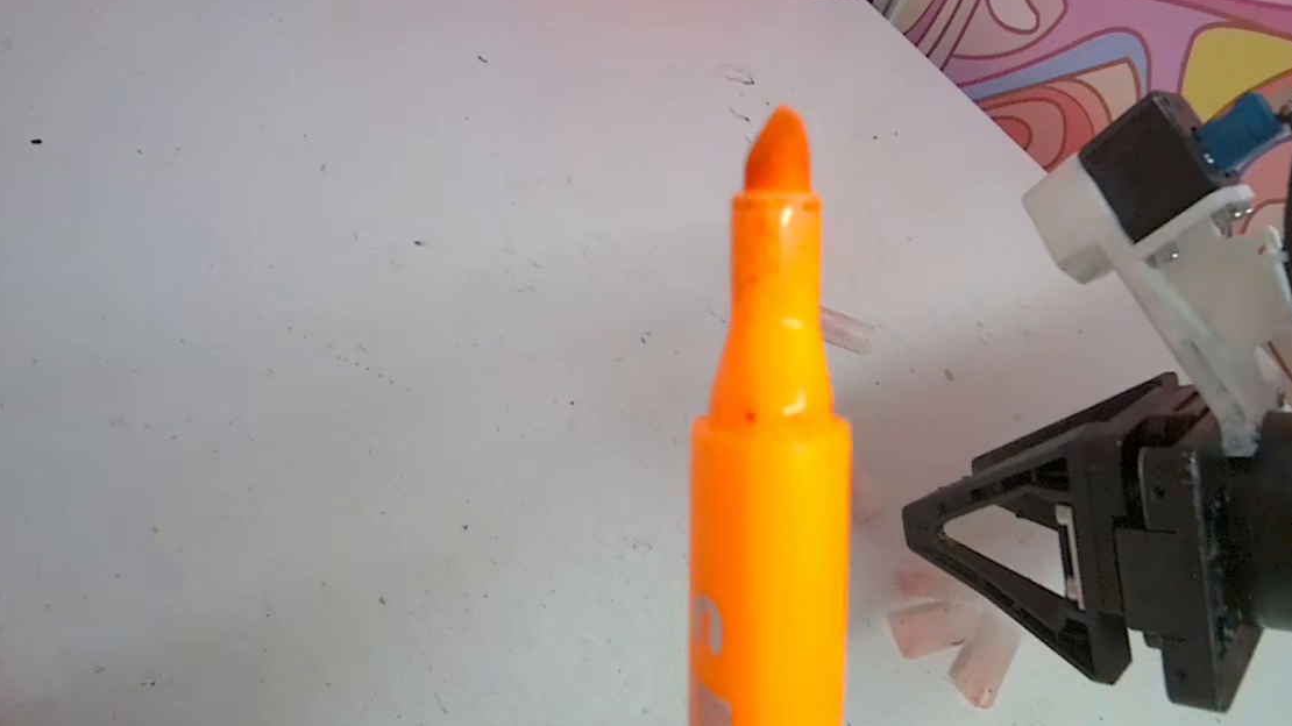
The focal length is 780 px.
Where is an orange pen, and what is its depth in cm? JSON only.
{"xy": [737, 639], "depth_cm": 6.5}
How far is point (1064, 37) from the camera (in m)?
0.72
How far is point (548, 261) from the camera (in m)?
0.38
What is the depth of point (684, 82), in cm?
53.9
